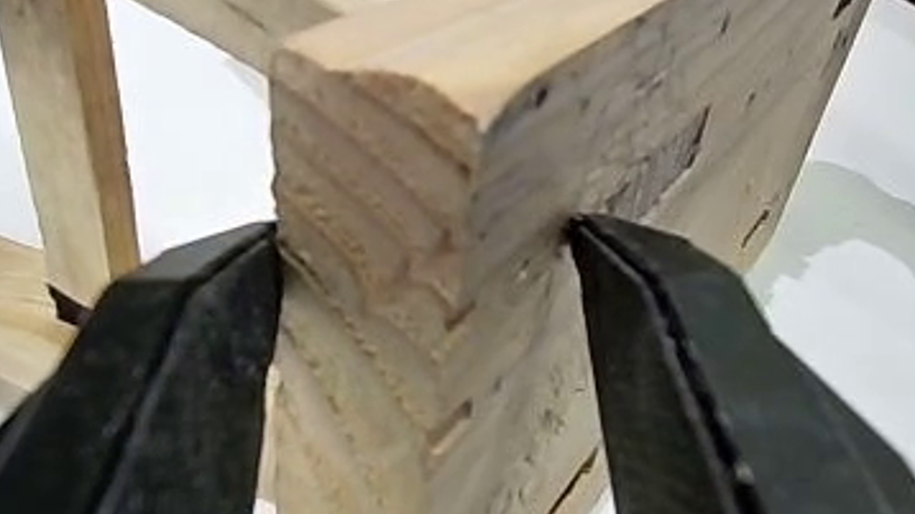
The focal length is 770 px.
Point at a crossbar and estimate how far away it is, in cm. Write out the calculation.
Location: (67, 126)
Opposite edges: (15, 109), (115, 88)
Apparent size = √((115 − 15)² + (109 − 88)²) = 102 px
Actual size ≈ 2.2 cm
Distance from the camera = focal length × actual size ÷ apparent size = 770 × 2.2 ÷ 102 = 16.6 cm
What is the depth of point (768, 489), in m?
0.056
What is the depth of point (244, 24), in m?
0.109
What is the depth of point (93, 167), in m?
0.174
